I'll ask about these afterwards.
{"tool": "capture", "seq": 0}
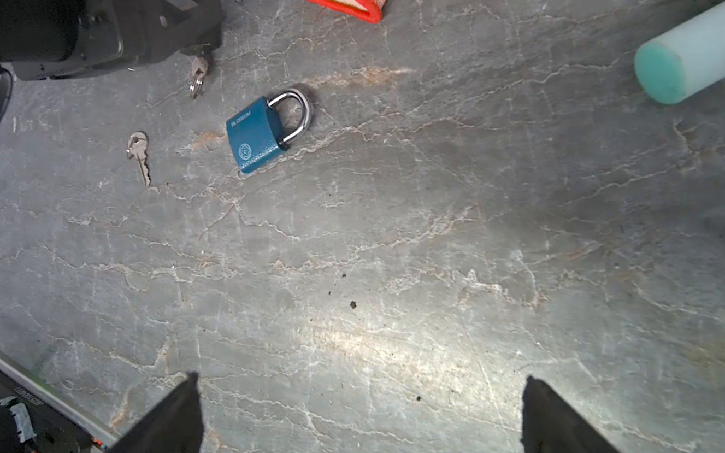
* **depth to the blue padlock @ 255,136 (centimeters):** 24
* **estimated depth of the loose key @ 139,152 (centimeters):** 30
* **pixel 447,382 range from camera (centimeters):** 21
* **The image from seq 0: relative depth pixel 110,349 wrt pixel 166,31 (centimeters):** 13
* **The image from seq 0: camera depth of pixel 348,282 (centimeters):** 23
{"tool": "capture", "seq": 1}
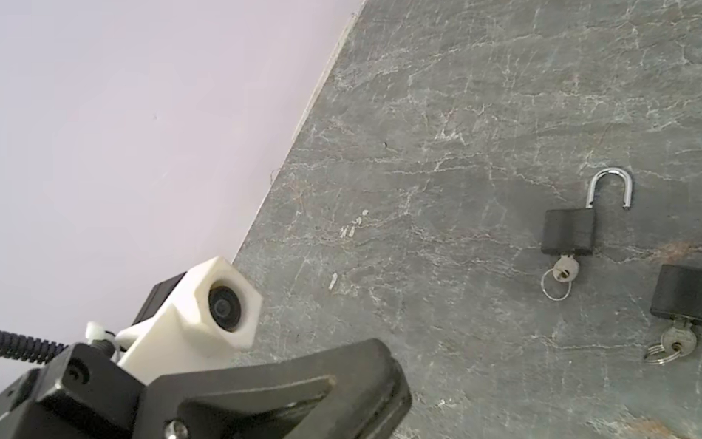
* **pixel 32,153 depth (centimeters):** 48
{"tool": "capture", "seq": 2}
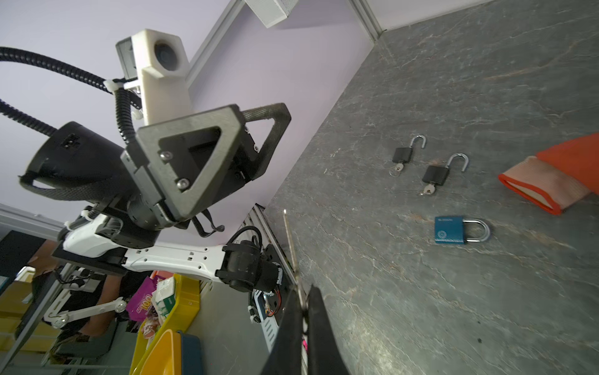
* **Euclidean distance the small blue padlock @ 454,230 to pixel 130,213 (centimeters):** 41
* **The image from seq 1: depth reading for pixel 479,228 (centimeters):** 39
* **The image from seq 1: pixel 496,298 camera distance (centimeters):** 36
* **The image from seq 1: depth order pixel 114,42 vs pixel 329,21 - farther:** pixel 329,21
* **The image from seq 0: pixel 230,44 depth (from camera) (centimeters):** 26
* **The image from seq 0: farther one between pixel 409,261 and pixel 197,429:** pixel 409,261
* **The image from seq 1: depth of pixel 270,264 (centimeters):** 54
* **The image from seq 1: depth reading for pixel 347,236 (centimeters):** 48
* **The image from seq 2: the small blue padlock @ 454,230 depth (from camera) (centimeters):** 29
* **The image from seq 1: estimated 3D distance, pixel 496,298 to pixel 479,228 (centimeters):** 6
